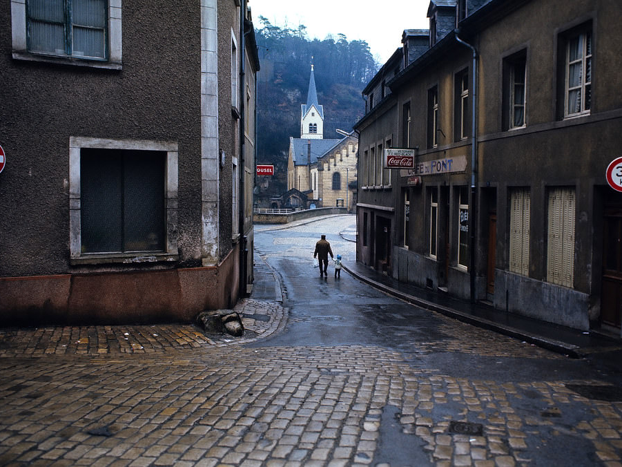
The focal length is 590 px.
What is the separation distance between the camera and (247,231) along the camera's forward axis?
1881 centimetres

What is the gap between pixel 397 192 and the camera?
904 inches

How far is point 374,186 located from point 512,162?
15.1 metres

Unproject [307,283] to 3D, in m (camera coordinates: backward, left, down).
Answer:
(-22.25, 0.13, 1.88)

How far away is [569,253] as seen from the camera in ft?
36.1

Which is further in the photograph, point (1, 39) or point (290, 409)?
point (1, 39)

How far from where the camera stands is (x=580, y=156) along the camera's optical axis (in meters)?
10.5

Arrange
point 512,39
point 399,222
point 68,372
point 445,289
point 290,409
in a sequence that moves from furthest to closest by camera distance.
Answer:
1. point 399,222
2. point 445,289
3. point 512,39
4. point 68,372
5. point 290,409

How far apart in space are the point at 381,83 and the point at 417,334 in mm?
20048

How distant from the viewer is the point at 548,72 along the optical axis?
11575mm

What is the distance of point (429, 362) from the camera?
822 centimetres

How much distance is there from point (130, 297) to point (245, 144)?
8299mm

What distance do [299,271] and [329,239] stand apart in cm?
1989

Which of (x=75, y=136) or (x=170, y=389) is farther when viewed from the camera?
(x=75, y=136)

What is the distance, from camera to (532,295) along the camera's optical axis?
1216 cm

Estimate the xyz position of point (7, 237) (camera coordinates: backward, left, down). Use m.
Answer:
(-8.98, 4.55, 0.06)

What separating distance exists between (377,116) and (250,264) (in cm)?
1050

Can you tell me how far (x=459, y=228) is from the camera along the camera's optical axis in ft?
54.3

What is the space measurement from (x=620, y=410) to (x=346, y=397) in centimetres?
273

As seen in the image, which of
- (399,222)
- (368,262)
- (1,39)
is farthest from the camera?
(368,262)

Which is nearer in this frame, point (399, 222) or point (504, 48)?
point (504, 48)

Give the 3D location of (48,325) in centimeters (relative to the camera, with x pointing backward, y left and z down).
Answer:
(-921, 404, 141)

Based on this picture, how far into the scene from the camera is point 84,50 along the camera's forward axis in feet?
31.1
